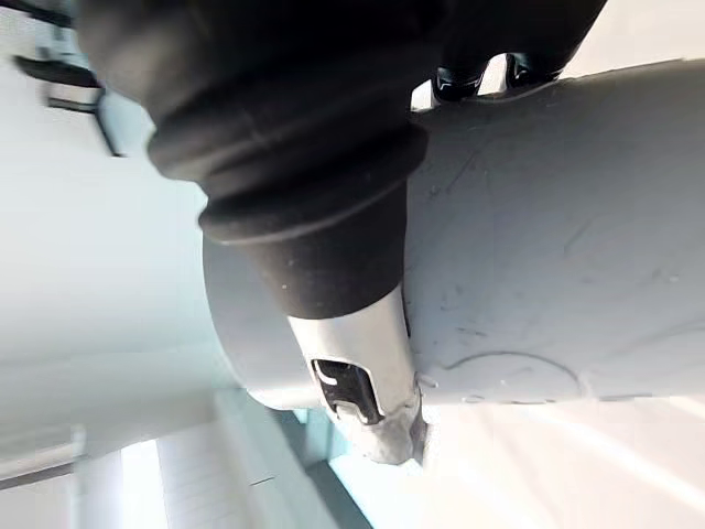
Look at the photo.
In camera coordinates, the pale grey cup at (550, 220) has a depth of 7.9 cm.
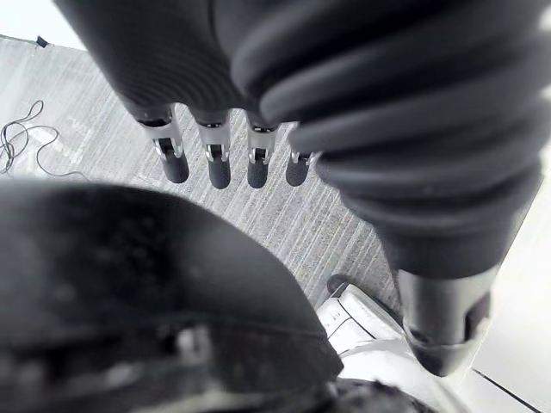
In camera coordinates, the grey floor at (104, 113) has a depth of 103.1 cm.
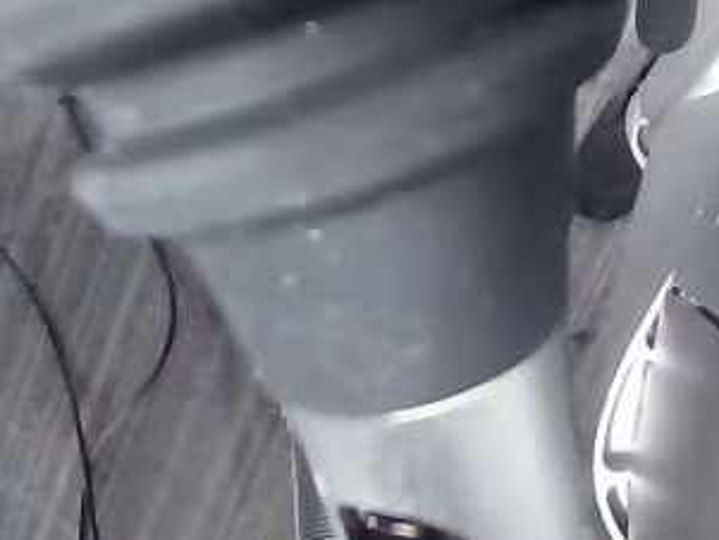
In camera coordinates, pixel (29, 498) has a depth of 88.4 cm.
